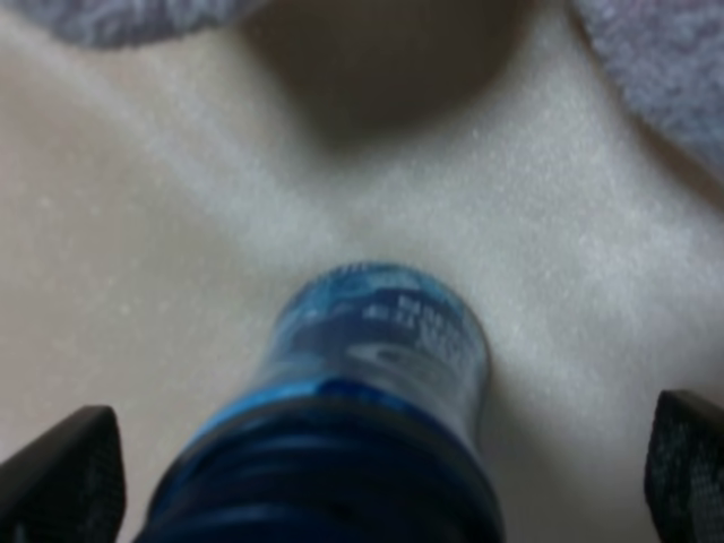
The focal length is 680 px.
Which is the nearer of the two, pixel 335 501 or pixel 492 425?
pixel 335 501

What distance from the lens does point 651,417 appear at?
0.495ft

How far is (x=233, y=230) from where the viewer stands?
150 mm

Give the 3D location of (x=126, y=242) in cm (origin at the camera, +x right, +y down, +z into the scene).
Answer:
(-5.2, -0.8, 15.4)

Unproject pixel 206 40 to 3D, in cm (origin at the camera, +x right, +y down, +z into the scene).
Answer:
(-3.1, -4.8, 13.9)

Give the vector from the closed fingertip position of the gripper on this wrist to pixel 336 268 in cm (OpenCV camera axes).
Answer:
(-1.0, -3.2, 3.0)

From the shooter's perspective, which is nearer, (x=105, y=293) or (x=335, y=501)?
(x=335, y=501)

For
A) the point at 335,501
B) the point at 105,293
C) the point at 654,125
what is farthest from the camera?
the point at 105,293

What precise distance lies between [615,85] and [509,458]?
5.6cm

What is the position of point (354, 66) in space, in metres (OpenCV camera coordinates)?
(-0.001, -0.042, 0.137)

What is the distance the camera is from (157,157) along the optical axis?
147mm

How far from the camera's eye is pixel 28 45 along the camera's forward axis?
0.472 ft

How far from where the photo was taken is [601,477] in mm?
156

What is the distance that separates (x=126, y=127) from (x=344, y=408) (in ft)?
0.30

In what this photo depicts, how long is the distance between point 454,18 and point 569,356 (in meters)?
0.07

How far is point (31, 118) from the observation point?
14.8 centimetres

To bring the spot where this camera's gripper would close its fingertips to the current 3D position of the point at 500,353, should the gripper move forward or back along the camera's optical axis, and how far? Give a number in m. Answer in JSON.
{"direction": "forward", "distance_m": 0.031}

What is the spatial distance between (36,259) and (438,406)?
0.11m

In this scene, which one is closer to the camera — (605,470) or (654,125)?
(654,125)

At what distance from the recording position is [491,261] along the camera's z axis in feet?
0.48

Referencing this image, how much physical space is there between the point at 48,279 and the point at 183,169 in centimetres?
4.3

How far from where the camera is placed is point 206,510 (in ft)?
0.25

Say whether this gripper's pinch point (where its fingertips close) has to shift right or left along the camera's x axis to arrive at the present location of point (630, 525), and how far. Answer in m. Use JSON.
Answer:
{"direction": "right", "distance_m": 0.027}

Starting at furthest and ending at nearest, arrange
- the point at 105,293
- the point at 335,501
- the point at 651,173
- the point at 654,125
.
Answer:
the point at 105,293 → the point at 651,173 → the point at 654,125 → the point at 335,501

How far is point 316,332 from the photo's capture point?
119 millimetres

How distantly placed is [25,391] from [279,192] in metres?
0.08

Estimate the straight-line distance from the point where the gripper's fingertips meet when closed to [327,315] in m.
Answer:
0.03
